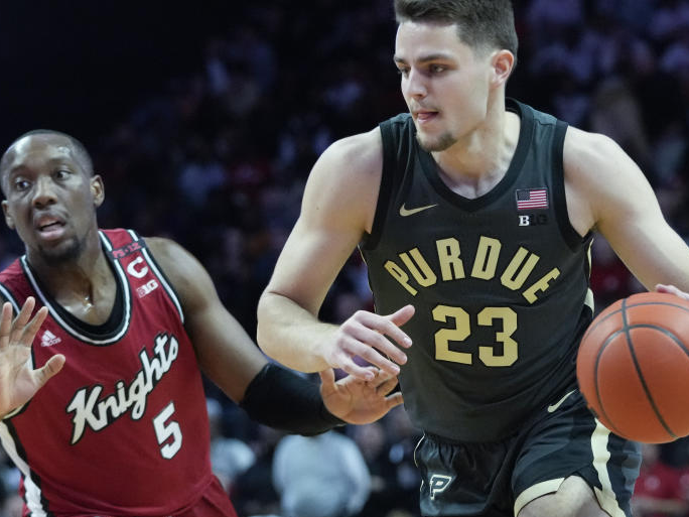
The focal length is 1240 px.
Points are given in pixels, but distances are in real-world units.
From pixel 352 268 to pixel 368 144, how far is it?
7.40 m

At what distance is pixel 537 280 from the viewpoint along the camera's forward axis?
3.82 metres

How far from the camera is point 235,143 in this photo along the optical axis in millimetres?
13833

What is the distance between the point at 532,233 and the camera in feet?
12.4

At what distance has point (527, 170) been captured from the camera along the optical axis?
3861mm

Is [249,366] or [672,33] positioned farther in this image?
[672,33]

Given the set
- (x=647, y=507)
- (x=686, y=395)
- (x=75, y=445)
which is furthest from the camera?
(x=647, y=507)

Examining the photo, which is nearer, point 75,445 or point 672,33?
point 75,445

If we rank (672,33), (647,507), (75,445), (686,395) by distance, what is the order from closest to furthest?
1. (686,395)
2. (75,445)
3. (647,507)
4. (672,33)

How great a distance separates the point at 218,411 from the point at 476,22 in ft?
20.9

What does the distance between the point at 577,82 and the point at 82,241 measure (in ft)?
27.1

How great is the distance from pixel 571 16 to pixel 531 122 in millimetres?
8923

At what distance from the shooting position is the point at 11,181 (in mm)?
4495

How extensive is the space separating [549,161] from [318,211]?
0.73m

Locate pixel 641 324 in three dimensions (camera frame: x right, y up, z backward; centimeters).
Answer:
(81, -18, -339)

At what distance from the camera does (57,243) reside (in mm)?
4467

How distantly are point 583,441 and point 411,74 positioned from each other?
1.23 meters

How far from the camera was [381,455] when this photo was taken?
8.99 metres

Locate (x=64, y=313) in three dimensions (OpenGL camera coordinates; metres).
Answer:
(-1.00, -0.20, -4.43)

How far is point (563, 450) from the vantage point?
373 cm

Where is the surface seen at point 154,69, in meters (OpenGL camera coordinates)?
(-2.50, 2.49, -16.34)

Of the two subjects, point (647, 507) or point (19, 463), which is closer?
point (19, 463)

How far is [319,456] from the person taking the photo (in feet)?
29.5
